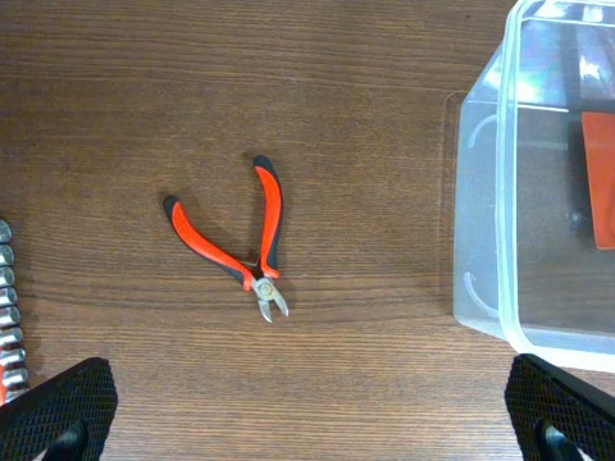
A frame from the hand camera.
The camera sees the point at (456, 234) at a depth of 11 inches.
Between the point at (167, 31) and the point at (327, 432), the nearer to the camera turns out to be the point at (327, 432).
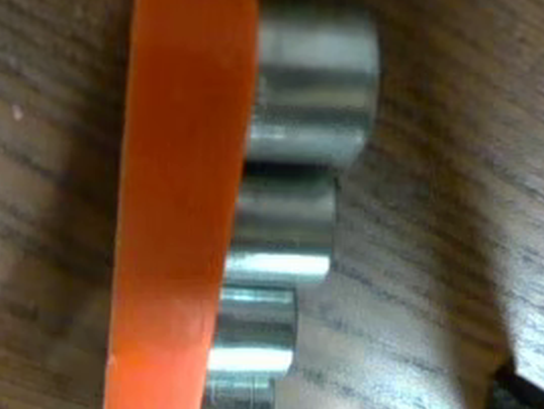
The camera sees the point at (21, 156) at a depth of 3 inches.
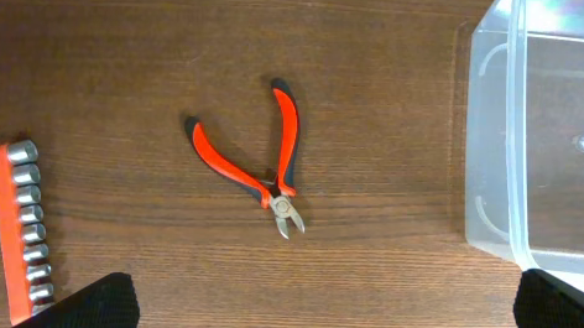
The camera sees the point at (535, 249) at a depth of 10 inches.
